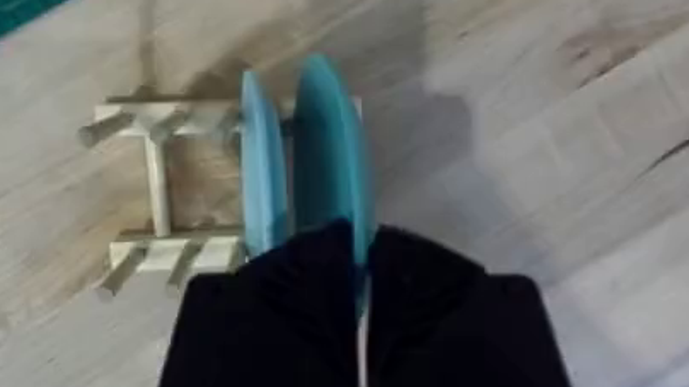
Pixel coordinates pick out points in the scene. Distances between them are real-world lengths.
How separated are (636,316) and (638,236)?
0.158ft

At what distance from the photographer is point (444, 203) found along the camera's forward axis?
1.094ft

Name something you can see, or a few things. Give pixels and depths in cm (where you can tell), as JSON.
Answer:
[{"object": "dish rack", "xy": [166, 186], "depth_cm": 31.1}, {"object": "light blue plate", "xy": [258, 166]}, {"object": "turquoise plate", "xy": [326, 142]}]

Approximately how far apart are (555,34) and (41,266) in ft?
0.951

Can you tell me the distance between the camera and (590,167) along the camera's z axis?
1.103 feet

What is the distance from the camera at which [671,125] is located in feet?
1.099

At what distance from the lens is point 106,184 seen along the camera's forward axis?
317 mm

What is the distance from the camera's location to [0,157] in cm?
31.1

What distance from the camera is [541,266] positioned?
0.346 m

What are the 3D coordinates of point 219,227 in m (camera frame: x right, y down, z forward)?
(-0.064, 0.018, 0.322)

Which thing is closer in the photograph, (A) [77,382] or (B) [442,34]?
(B) [442,34]

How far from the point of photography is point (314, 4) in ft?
1.010

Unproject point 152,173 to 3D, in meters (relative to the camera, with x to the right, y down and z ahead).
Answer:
(-0.094, -0.010, 0.307)

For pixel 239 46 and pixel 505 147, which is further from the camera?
pixel 505 147

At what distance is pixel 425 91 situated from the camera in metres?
0.321

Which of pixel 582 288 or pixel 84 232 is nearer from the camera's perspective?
pixel 84 232

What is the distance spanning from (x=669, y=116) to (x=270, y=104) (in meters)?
0.229

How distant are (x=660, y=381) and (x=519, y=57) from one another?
0.694 feet
